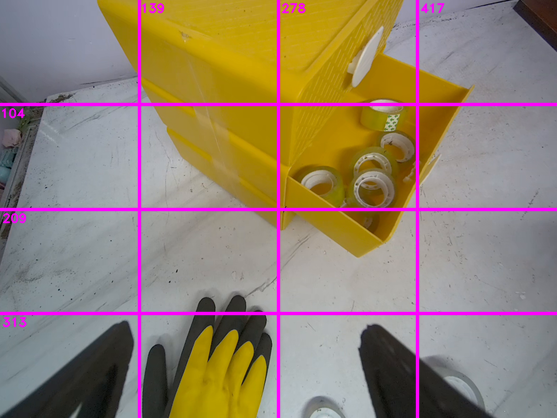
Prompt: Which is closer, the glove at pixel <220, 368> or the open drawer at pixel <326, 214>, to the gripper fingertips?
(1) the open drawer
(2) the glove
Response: 1

